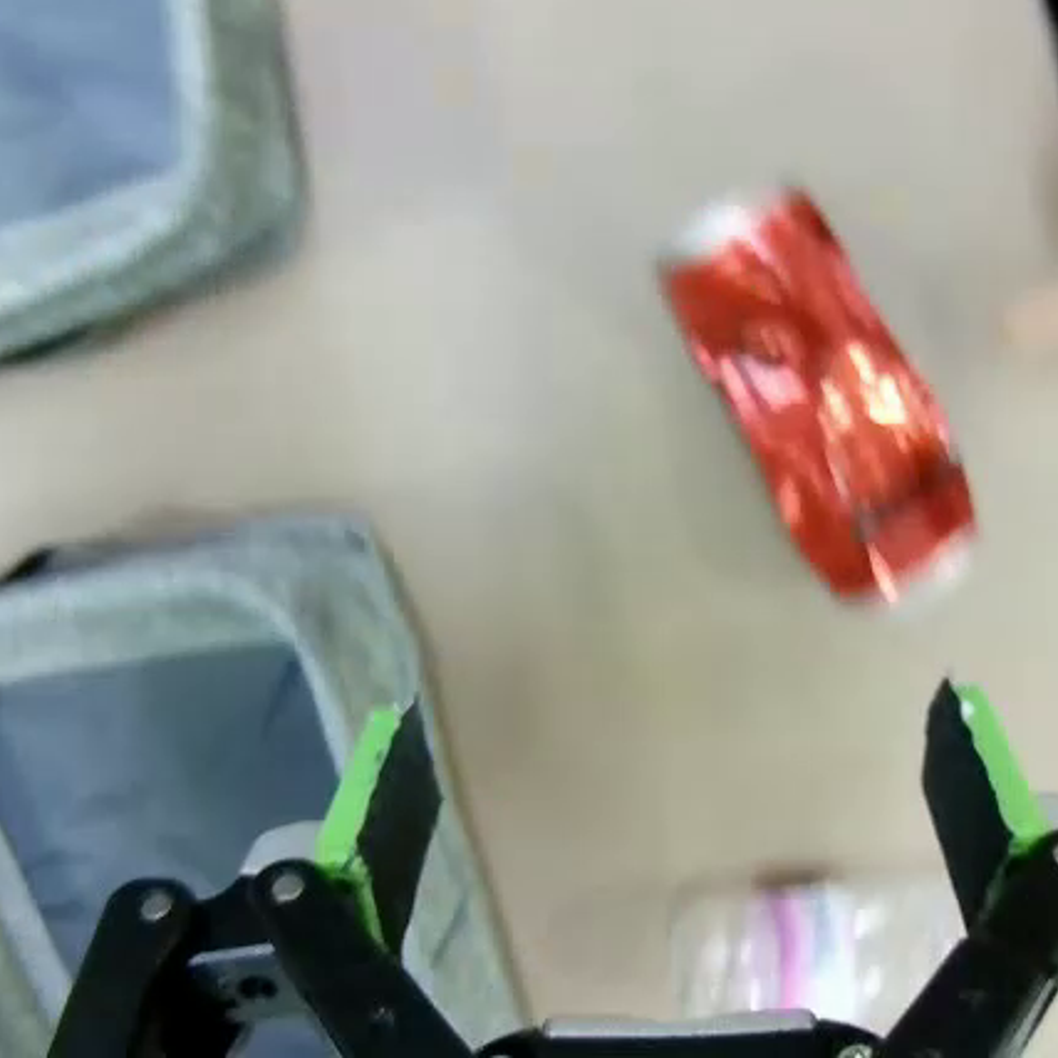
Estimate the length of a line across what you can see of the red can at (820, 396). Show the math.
Actual size ≈ 5.5 cm
Endpoints: (746, 437), (902, 352)
Apparent size = √((902 - 746)² + (437 - 352)²) = 178 px
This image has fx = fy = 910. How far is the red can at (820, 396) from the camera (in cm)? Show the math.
Depth = focal length × actual size / apparent size = 910 × 5.5 / 178 = 28.1 cm
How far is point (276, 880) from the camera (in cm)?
9.2
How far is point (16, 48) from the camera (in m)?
0.249
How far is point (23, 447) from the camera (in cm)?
27.4
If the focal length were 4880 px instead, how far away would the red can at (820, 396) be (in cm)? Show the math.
Depth = focal length × actual size / apparent size = 4880 × 5.5 / 178 = 150.8 cm
